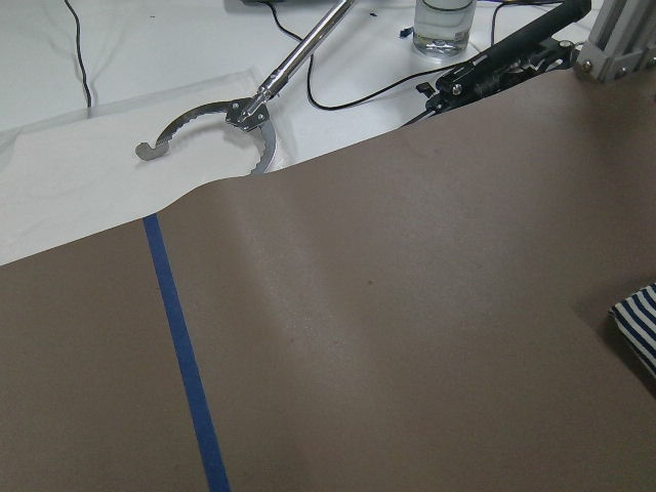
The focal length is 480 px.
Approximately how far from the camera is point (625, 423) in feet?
0.814

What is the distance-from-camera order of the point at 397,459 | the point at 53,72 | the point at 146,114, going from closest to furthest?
the point at 397,459 → the point at 146,114 → the point at 53,72

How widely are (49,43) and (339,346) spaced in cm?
63.9

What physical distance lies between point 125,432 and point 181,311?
0.075 m

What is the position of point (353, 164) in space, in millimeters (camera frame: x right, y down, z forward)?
(19, -63, 359)

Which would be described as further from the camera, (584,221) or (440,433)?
(584,221)

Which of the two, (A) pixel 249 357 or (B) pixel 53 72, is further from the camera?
(B) pixel 53 72

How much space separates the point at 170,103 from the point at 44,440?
417mm

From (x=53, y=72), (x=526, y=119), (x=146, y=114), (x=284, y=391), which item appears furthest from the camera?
(x=53, y=72)

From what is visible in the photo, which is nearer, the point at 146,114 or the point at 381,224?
the point at 381,224

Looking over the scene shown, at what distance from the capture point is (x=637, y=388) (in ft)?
0.844

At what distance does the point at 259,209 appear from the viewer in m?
0.340

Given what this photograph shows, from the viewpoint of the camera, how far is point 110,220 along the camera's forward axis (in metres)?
0.473

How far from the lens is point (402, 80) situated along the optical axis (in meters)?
0.571

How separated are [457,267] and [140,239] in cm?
21.6

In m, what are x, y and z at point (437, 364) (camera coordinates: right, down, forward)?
(0.062, 0.066, 0.272)

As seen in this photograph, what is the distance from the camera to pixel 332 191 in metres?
0.346

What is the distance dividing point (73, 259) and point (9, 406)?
0.325ft

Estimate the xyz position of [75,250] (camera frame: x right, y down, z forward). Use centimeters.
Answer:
(-17.6, 0.1, 33.0)

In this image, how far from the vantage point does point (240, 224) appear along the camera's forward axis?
0.333 m

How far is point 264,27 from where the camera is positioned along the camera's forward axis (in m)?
0.646

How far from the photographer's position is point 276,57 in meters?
0.609
